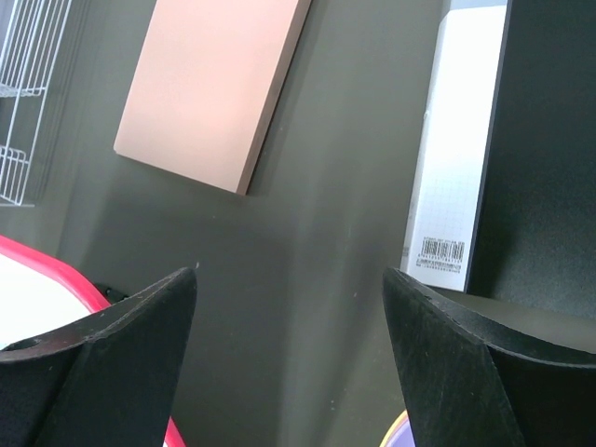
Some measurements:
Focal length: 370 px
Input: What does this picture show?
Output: Two black gripper fingers reach over a dark grey surface with several objects around its edges.
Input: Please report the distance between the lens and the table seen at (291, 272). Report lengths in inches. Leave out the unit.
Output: 12.1
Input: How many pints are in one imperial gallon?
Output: 8 pints
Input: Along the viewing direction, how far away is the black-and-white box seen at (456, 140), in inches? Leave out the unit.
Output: 9.4
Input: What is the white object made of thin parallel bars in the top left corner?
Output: It is a white wire rack.
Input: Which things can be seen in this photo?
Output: Pinkish block, white barcoded item, wire rack, red-rimmed white object, purple object, gripper fingers
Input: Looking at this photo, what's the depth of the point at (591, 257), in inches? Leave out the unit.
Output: 8.0
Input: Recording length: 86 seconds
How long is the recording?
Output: 86 seconds
